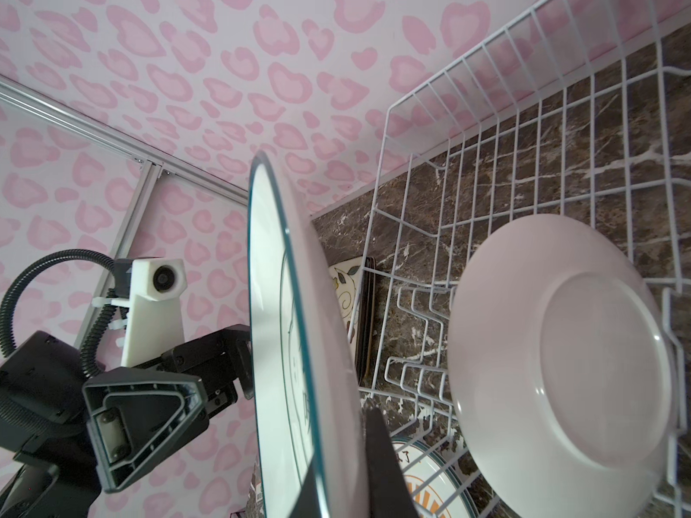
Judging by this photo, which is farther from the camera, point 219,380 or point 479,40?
point 479,40

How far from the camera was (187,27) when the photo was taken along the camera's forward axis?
0.423 meters

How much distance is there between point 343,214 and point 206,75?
1.190ft

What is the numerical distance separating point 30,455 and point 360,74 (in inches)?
20.76

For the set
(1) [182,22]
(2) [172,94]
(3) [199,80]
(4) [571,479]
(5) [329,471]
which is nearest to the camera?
(5) [329,471]

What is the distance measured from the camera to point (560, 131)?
34.6cm

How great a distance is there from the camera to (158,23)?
0.426 m

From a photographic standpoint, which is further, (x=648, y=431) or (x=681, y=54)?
(x=681, y=54)

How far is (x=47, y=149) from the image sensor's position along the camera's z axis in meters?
0.606

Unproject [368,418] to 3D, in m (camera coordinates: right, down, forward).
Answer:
(0.007, 0.044, 0.085)

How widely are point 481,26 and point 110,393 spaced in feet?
1.605

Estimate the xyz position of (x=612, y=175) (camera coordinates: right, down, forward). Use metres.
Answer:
(0.272, -0.080, 0.289)

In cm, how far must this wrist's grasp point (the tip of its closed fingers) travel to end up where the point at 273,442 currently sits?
12.5

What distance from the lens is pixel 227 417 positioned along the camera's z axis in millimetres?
732

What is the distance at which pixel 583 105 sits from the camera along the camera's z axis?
1.092 ft

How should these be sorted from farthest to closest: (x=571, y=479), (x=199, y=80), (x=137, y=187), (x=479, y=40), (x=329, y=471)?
(x=137, y=187) → (x=199, y=80) → (x=479, y=40) → (x=571, y=479) → (x=329, y=471)

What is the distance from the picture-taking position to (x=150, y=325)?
235 millimetres

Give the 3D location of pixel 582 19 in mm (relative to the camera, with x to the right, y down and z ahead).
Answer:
(265, -250, 318)

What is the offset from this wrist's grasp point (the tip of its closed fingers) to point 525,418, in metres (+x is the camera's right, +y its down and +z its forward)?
(0.103, 0.035, 0.069)

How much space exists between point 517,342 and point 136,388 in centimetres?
23.1

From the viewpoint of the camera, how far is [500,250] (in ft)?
0.622

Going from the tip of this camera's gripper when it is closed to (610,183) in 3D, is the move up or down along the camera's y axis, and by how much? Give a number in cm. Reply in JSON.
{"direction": "up", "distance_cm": 12.2}

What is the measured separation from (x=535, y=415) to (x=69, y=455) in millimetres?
354

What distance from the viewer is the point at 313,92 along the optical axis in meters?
0.481

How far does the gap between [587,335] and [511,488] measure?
0.319 feet

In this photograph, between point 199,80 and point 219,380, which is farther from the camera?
point 199,80

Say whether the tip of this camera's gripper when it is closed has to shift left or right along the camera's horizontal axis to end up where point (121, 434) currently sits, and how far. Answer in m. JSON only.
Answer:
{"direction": "left", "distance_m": 0.138}
